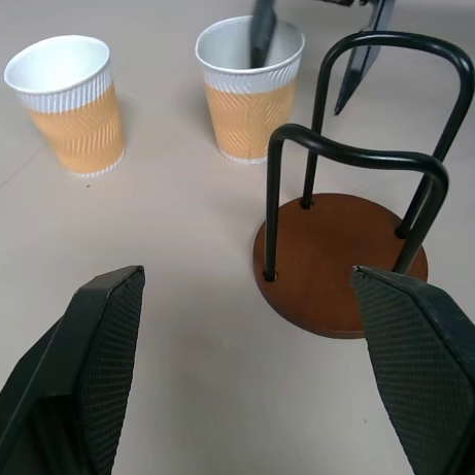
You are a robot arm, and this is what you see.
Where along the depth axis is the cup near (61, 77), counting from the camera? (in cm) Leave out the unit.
32.5

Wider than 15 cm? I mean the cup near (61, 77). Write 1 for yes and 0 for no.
0

